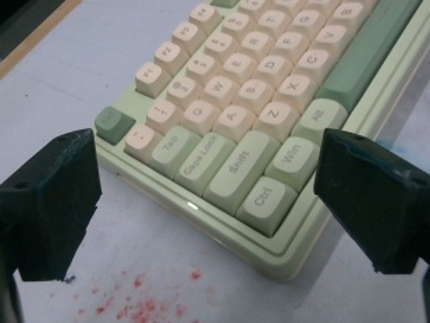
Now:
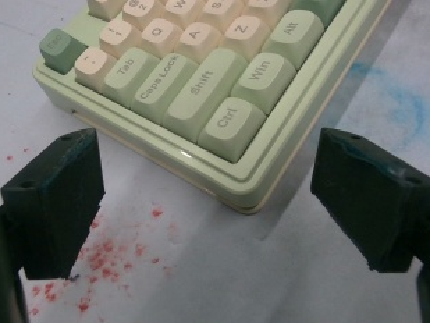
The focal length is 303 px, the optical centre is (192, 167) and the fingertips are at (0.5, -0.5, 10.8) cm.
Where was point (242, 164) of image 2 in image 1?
[277, 239]
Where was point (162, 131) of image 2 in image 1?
[202, 203]
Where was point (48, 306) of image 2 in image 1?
out of view
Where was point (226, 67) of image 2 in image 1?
[261, 149]
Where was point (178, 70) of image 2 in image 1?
[218, 149]
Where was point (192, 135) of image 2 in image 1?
[231, 209]
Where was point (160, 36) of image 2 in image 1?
[201, 116]
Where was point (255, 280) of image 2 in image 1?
out of view
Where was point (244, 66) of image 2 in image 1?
[277, 147]
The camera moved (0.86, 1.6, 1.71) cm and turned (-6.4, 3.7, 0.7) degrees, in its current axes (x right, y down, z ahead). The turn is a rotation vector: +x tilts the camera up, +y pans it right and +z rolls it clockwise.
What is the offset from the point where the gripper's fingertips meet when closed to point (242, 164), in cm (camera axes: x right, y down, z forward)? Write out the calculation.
Same point in image 1: (277, 239)
Lens distortion: small
Without the rotation = (277, 239) rotated by (6.4, -3.7, -0.7) degrees = (255, 202)
Parallax in y = 202 − 164 = 38 px
Pixels from centre = 202 − 167 = 35 px
Depth = (focal length × move down − pixels from centre × move ahead) ÷ parallax = (303 × 1.6 − 35 × 1.71) ÷ 38 = (484.8 − 59.85) ÷ 38 = 424.95 ÷ 38 = 11.2 cm
Right of the camera = (x − centre x) × depth ÷ focal length = (242 − 192) × 11.2 ÷ 303 = 1.8 cm
Down from the camera = (y − centre y) × depth ÷ focal length = (164 − 167) × 11.2 ÷ 303 = -0.1 cm
Offset = (right, down, depth) − fingertips = (1.8, -0.1, 11.2) − (0.5, -0.5, 10.8) = (1.3, 0.4, 0.4) cm
Between the fingers? yes
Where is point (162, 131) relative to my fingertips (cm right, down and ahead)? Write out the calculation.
Same point in image 1: (202, 203)
Lens distortion: small
Without the rotation = (202, 203) rotated by (6.4, -3.7, -0.7) degrees = (183, 169)
Parallax in y = 169 − 131 = 38 px
Pixels from centre = 169 − 167 = 2 px
Depth = (focal length × move down − pixels from centre × move ahead) ÷ parallax = (303 × 1.6 − 2 × 1.71) ÷ 38 = (484.8 − 3.42) ÷ 38 = 481.38 ÷ 38 = 12.7 cm
Right of the camera = (x − centre x) × depth ÷ focal length = (162 − 192) × 12.7 ÷ 303 = -1.3 cm
Down from the camera = (y − centre y) × depth ÷ focal length = (131 − 167) × 12.7 ÷ 303 = -1.5 cm
Offset = (right, down, depth) − fingertips = (-1.3, -1.5, 12.7) − (0.5, -0.5, 10.8) = (-1.8, -1.0, 1.9) cm
Between the fingers? no
